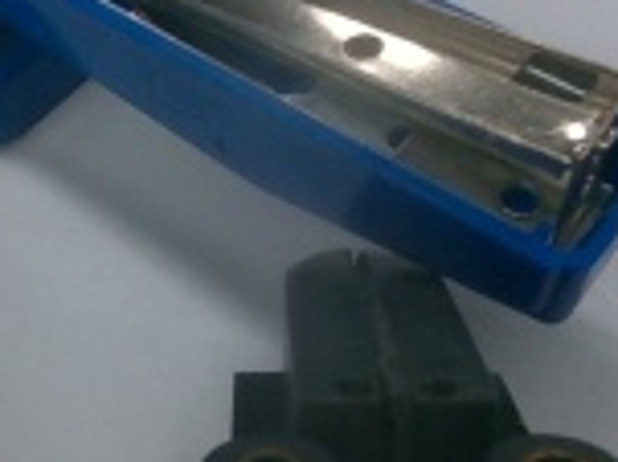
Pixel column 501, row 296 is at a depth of 3 inches.
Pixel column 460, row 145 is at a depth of 3 inches.
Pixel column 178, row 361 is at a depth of 4 inches.
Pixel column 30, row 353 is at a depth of 5 inches.
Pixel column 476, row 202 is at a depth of 3 inches.
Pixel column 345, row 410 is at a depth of 3 inches.
